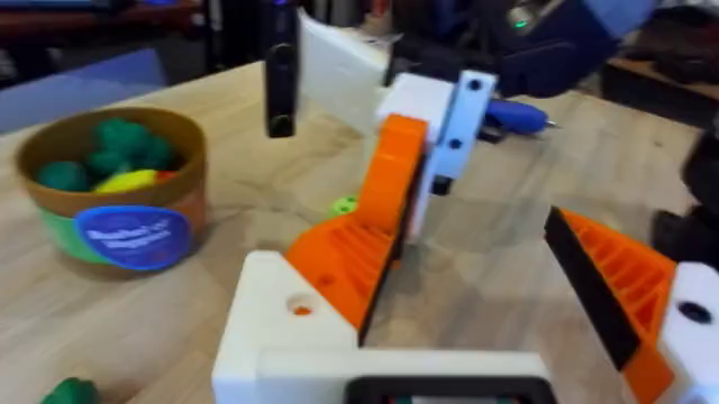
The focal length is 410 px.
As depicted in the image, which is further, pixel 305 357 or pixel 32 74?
pixel 32 74

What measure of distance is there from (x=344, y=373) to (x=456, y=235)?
38.5 cm

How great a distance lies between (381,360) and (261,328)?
30 millimetres

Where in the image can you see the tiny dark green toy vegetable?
(69, 392)

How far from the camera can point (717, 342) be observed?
0.324ft

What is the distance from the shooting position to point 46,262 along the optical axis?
1.157 feet

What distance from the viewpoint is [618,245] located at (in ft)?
0.44

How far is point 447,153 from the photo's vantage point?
0.25 m

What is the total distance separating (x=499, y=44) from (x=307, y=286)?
0.26 metres

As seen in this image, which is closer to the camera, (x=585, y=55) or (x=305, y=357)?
(x=305, y=357)

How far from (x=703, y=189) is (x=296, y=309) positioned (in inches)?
15.90

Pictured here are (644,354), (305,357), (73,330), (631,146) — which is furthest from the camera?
(631,146)

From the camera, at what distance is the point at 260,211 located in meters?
0.44

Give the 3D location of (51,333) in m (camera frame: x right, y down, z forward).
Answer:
(-0.225, 0.094, 0.302)

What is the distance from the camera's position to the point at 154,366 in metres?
0.29

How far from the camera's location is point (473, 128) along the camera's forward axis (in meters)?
0.24

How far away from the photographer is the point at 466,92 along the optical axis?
0.737ft

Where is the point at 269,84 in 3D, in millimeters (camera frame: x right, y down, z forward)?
(-68, -95, 320)
